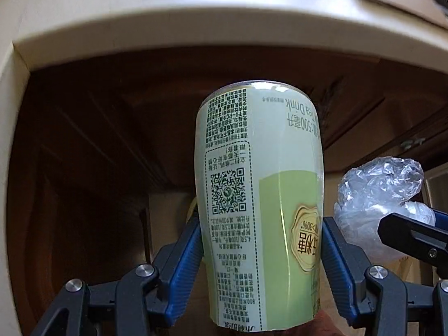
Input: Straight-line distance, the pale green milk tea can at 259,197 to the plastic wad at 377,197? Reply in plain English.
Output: It comes to 3.4 inches.
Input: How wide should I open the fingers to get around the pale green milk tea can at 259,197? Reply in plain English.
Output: I'd say 2.0 inches.
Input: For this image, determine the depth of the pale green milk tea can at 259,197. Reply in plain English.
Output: 3.6 inches.
